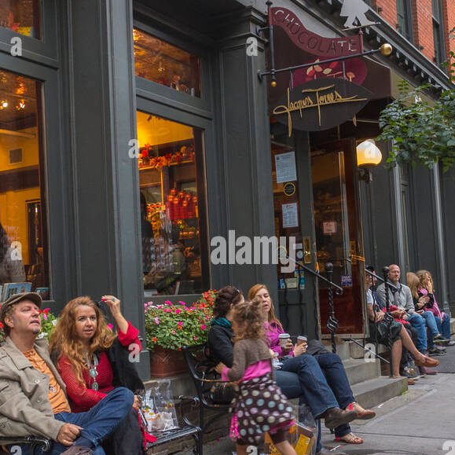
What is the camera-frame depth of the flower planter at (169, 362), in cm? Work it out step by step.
Edges: (150, 365), (187, 365)
Physical size across the line of sight ≈ 34.9 cm
Apparent size = 187 - 150 = 37 px
Focal length ≈ 690 px
Distance from the camera = focal length · physical size / apparent size = 690 · 34.9 / 37 = 650.8 cm
